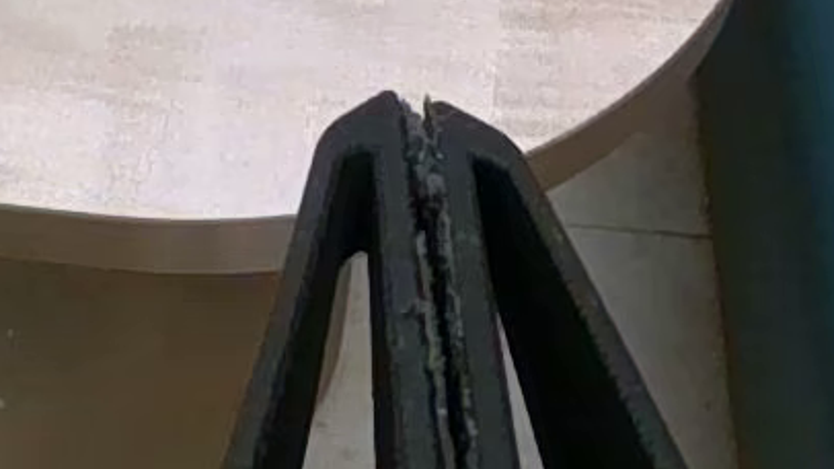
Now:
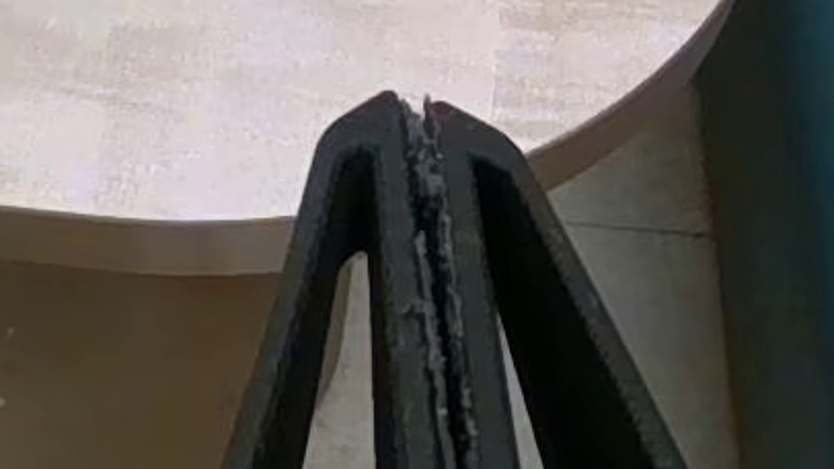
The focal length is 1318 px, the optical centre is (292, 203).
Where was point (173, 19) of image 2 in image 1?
[174, 19]
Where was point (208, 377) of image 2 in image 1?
[208, 379]
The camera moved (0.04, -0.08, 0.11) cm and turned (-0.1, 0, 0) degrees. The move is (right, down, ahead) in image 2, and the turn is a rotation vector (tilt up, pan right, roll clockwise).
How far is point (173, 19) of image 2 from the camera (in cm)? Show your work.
In image 1: (174, 19)
Lens distortion: small
With the camera's turn undone = (174, 19) rotated by (0.1, 0, 0) degrees = (174, 17)
Disparity in y = 17 − 19 = -2 px, too small to triangulate
Depth by eye ≈ 31.2 cm
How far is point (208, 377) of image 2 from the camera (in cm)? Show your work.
In image 1: (208, 379)
Lens distortion: small
With the camera's turn undone = (208, 379) rotated by (0.1, 0, 0) degrees = (208, 377)
Disparity in x = 208 − 208 = 0 px, too small to triangulate
Depth by eye ≈ 108.4 cm
